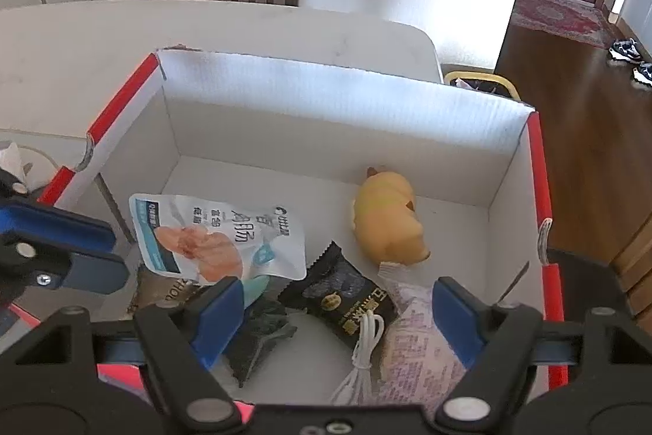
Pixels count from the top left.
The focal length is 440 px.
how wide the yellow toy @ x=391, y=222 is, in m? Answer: 0.042 m
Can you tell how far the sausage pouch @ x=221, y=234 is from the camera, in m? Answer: 0.256 m
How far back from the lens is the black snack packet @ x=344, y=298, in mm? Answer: 257 mm
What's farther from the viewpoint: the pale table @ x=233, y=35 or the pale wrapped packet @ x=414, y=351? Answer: the pale table
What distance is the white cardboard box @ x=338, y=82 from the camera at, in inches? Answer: 11.3 in
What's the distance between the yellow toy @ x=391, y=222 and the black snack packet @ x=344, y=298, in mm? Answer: 57 mm
